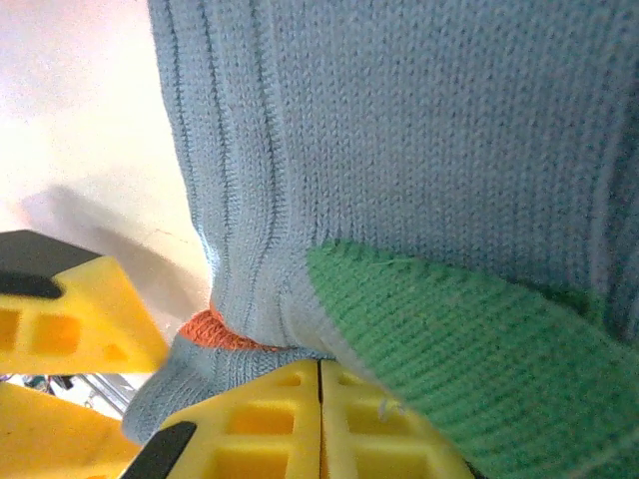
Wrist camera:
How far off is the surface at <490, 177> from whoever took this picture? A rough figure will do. 5 cm from the camera.
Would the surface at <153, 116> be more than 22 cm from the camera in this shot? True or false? false
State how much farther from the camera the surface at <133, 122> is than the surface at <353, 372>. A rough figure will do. Close to 3 cm.
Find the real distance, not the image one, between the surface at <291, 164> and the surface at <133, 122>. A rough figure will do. About 7 cm apart.
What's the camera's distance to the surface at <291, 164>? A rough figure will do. Roughly 7 cm.
